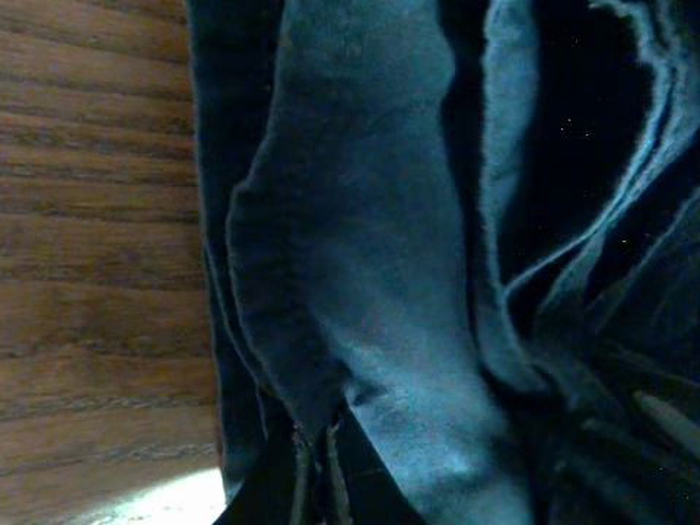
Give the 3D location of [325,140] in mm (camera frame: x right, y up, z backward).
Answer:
(-4, 21, -83)

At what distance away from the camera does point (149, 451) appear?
0.08 metres

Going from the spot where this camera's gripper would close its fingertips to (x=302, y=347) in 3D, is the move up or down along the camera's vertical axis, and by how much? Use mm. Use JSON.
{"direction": "up", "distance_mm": 18}

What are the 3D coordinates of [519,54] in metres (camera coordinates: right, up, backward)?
(0.033, 0.040, -0.094)

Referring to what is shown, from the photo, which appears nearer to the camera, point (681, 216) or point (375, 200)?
point (375, 200)

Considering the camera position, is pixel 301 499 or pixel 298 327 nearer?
pixel 301 499

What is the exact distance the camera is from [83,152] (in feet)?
0.23

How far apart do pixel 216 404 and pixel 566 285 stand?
0.08m

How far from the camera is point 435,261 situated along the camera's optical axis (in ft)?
0.32

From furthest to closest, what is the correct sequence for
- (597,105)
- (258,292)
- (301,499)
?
(597,105)
(258,292)
(301,499)

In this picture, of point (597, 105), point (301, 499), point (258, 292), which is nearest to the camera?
point (301, 499)

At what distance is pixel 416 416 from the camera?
10.0 cm

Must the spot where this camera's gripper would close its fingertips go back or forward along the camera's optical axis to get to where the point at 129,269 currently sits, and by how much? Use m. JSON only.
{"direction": "back", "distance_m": 0.018}

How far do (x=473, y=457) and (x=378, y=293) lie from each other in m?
0.05

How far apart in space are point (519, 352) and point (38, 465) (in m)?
0.10

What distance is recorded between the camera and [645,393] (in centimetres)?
11.4

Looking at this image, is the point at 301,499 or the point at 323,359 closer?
the point at 301,499

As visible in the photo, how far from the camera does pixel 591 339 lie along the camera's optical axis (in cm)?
11.7

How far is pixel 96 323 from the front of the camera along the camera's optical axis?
76 mm

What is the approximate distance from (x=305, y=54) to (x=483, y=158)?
0.136ft

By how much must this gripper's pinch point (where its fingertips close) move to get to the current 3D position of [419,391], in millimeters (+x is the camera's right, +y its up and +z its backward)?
(21, 7, -4)

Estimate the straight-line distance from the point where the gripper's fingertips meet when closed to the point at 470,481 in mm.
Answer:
41

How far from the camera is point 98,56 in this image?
0.228ft

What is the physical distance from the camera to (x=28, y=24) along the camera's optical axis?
0.07 metres

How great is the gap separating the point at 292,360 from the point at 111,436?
0.112 ft

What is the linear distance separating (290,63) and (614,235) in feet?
0.28

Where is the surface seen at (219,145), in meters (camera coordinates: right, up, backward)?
(-0.022, 0.020, -0.078)
